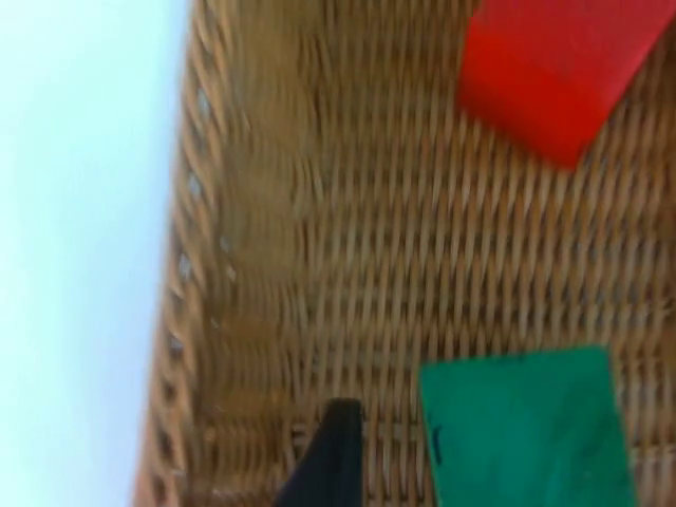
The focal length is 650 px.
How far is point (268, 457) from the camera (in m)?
0.21
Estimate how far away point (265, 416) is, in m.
0.21
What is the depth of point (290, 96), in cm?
23.6
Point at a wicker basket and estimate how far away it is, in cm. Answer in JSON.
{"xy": [364, 237], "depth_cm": 23.8}
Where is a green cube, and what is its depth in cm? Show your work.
Position in the image: (524, 427)
Edges: (427, 445), (621, 426)
Apparent span = √((621 − 427)² + (445 − 426)²) = 195 px
Real span ≈ 4.9 cm
Distance from the camera = focal length × real span / apparent span = 650 × 4.9 / 195 = 16.3 cm
